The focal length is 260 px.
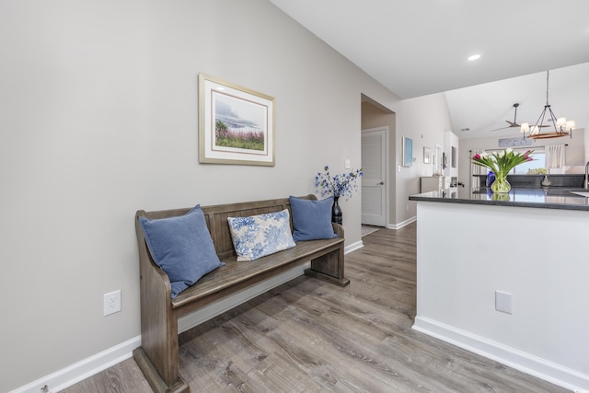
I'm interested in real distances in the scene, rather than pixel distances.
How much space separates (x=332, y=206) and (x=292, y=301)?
1.20m

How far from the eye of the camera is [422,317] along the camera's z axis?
1.79 metres

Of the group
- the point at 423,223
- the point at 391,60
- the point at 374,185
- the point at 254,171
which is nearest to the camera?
the point at 423,223

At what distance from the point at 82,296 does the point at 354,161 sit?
3156 millimetres

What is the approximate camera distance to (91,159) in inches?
54.4

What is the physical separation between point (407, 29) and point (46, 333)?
12.2 ft

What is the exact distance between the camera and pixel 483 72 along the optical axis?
3754 mm

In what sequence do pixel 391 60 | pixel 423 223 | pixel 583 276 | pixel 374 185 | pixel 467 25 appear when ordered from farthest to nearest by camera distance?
pixel 374 185 > pixel 391 60 > pixel 467 25 > pixel 423 223 > pixel 583 276

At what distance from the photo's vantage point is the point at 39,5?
1.22m

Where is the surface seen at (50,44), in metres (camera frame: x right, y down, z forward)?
(-1.20, -0.74, 1.25)

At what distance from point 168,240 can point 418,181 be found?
5756 millimetres

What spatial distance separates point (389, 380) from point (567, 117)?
33.4 ft

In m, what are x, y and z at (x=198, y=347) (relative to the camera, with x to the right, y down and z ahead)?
(-0.60, 0.95, 1.61)

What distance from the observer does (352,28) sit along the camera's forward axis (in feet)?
8.93

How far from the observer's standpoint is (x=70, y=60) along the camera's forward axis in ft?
4.29

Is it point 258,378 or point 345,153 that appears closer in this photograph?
point 258,378

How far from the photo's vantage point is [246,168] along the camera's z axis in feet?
7.10

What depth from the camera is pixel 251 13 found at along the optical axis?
86.0 inches

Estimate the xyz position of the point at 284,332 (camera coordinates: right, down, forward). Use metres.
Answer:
(-0.07, 0.93, 1.75)

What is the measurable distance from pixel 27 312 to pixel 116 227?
0.51m

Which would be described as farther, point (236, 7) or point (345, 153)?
point (345, 153)

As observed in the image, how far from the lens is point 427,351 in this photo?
5.11 feet

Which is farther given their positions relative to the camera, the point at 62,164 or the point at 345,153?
the point at 345,153
